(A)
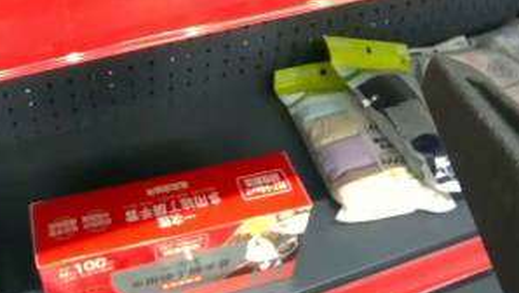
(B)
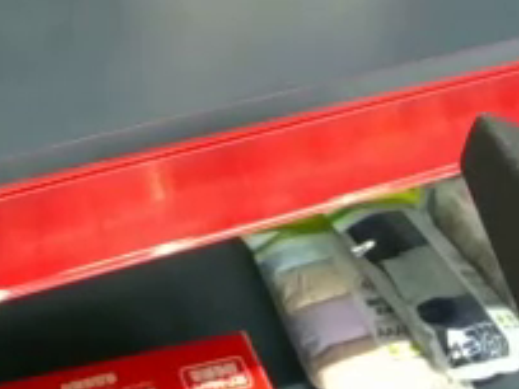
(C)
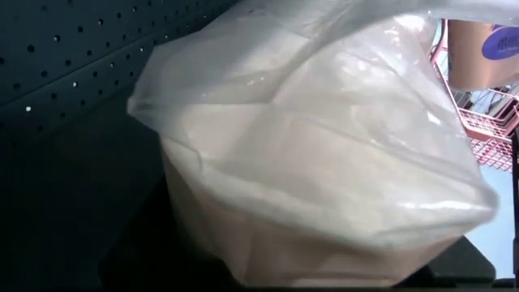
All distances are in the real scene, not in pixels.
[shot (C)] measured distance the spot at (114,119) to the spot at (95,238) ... 14.8cm.
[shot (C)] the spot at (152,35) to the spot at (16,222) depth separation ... 13.4cm.
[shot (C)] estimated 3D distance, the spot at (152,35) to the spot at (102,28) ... 7.8cm.
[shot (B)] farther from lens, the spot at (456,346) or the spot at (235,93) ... The spot at (456,346).
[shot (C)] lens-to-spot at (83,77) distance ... 29.5cm.
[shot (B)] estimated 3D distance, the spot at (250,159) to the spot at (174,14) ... 8.4cm.
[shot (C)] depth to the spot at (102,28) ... 29.4cm.
